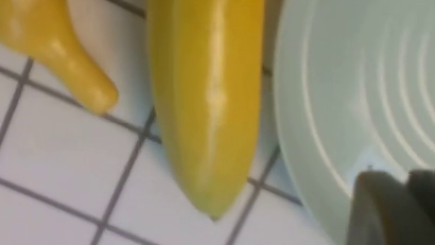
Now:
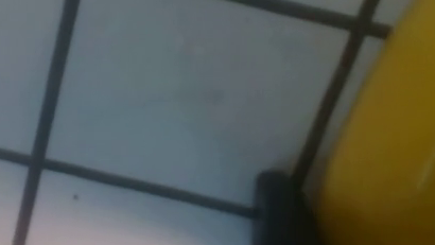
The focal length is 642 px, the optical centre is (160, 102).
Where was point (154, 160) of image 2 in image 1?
out of view
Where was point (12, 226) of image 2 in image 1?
out of view
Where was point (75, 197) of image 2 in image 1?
out of view
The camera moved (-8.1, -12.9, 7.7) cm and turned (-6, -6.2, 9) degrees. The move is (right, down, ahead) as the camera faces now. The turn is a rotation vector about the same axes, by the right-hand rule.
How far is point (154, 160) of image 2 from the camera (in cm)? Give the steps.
Same point in image 1: out of view, so can't triangulate
Depth by eye ~ 12.7 cm
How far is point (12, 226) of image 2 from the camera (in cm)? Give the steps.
Same point in image 1: out of view, so can't triangulate
Depth by eye ~ 13.5 cm
